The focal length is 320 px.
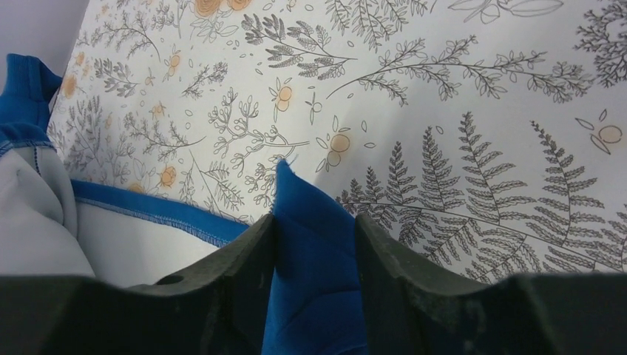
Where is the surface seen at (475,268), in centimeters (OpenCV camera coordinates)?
(7.5, 4.2, 15.1)

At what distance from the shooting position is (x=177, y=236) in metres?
0.26

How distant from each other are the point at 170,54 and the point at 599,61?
0.31 m

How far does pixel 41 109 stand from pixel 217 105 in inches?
12.98

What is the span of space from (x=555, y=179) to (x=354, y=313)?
0.11 m

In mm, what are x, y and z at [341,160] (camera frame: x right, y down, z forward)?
(15, -12, 193)

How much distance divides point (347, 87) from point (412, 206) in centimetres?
8.2

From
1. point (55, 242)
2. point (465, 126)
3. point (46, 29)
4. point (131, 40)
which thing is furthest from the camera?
point (46, 29)

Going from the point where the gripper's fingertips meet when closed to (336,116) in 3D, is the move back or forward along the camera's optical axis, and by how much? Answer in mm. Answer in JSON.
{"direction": "forward", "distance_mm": 49}

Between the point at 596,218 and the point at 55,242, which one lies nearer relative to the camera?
the point at 596,218

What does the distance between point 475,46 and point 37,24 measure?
1.880 ft

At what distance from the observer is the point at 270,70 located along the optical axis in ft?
0.76

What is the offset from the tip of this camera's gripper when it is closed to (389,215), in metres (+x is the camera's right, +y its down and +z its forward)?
(0.040, 0.000, 0.025)

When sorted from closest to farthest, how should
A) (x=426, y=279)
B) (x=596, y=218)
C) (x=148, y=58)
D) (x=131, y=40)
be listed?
(x=426, y=279), (x=596, y=218), (x=148, y=58), (x=131, y=40)

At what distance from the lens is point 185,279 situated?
0.241 ft

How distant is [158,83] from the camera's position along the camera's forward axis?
0.987 feet

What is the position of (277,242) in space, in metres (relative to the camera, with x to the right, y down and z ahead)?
(-0.017, 0.027, 0.142)

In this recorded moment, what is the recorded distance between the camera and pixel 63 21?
46.3cm

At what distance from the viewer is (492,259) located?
5.81 inches

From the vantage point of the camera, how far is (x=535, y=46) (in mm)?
148

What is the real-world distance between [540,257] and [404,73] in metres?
0.11

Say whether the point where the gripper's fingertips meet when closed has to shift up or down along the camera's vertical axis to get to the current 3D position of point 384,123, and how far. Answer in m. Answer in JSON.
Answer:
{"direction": "up", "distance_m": 0.051}

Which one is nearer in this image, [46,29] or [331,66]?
[331,66]

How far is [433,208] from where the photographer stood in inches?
6.43

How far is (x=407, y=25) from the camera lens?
0.18 metres

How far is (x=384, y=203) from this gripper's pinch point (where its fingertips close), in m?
0.05

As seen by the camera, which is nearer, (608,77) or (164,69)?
(608,77)
